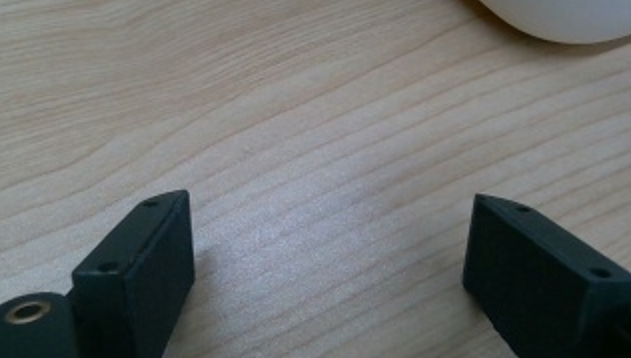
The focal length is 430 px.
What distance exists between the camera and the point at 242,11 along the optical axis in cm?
15.4

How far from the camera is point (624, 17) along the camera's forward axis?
13.6cm

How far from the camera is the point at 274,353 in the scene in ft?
0.310

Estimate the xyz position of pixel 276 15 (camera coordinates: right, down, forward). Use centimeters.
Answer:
(-1.4, -5.7, 15.4)

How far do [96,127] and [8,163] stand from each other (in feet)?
0.083

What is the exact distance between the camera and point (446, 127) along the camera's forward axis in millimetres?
132

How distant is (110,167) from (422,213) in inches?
3.38

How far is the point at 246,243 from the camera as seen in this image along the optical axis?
0.354ft

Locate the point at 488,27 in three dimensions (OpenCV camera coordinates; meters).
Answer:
(0.060, -0.053, 0.157)

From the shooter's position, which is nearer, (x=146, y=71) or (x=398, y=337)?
(x=398, y=337)

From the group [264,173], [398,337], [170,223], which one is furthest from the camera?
[264,173]

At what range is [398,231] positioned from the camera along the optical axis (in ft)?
0.369

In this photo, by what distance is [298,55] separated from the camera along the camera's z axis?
5.67 inches

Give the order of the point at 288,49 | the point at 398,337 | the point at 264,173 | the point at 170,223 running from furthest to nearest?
the point at 288,49, the point at 264,173, the point at 398,337, the point at 170,223

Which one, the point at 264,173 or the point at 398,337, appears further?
the point at 264,173

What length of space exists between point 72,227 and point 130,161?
23mm

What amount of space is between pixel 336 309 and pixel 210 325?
0.029 metres

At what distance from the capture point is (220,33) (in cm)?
14.7

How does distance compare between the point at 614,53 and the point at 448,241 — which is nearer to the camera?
the point at 448,241

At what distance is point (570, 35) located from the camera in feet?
0.462

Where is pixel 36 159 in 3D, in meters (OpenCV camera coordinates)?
(-0.078, -0.006, 0.116)

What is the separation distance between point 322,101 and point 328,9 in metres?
0.043
